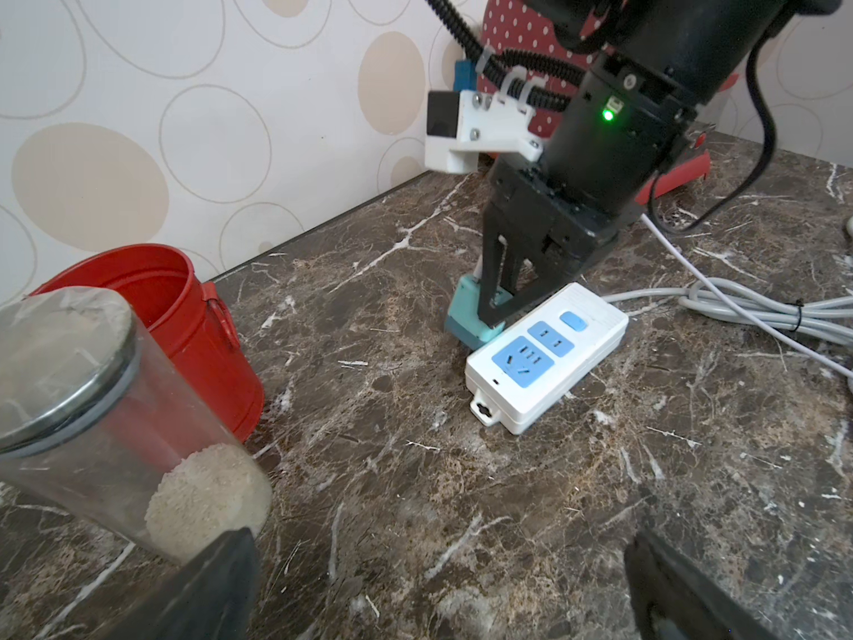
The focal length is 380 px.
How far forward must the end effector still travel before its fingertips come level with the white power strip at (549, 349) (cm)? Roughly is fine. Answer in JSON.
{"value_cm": 18}
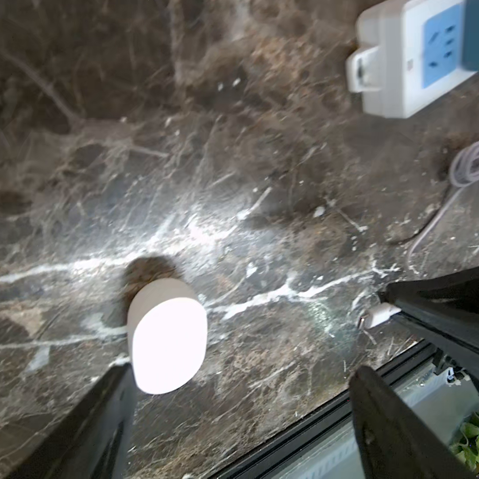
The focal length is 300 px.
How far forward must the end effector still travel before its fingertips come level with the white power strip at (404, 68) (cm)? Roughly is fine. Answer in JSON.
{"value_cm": 12}
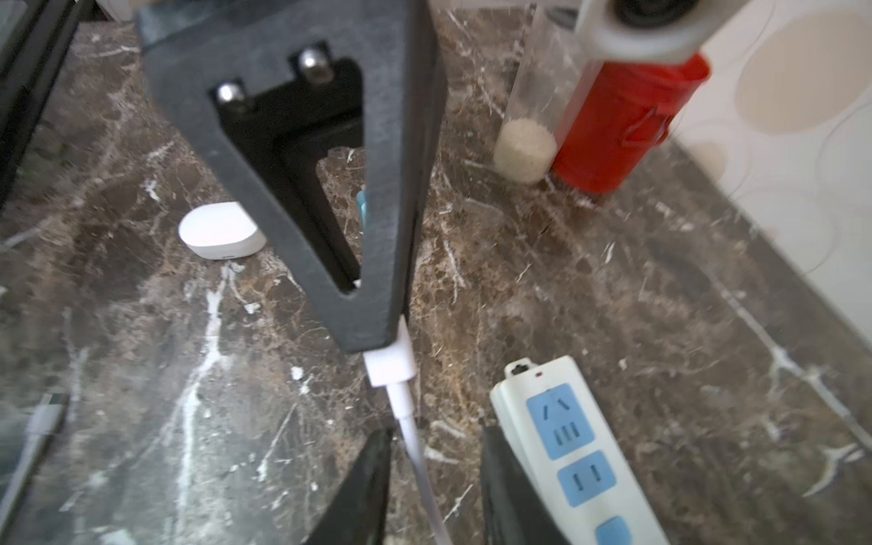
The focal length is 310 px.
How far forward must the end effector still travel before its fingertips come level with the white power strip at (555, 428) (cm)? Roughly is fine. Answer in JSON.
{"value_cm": 7}
